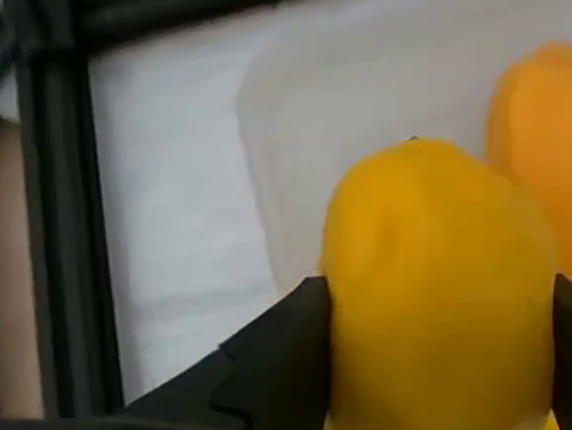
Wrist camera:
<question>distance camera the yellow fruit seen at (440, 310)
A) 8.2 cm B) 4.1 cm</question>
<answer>A)</answer>
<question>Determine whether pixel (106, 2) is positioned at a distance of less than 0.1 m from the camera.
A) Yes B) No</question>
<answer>B)</answer>
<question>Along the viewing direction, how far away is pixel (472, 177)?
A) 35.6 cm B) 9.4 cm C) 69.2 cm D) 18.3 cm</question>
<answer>B)</answer>
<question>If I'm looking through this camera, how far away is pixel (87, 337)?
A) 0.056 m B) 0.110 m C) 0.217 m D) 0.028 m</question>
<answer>C)</answer>
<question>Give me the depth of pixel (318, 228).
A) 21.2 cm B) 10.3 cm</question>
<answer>A)</answer>
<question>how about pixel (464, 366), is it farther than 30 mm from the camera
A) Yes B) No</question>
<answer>A)</answer>
